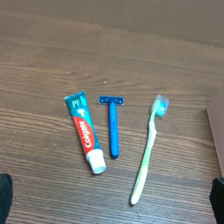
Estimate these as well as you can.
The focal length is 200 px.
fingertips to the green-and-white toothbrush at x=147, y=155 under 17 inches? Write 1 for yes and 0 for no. 1
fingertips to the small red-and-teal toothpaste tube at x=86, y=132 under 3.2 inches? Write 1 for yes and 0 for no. 0
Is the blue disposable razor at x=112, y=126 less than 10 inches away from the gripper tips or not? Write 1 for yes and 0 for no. 1
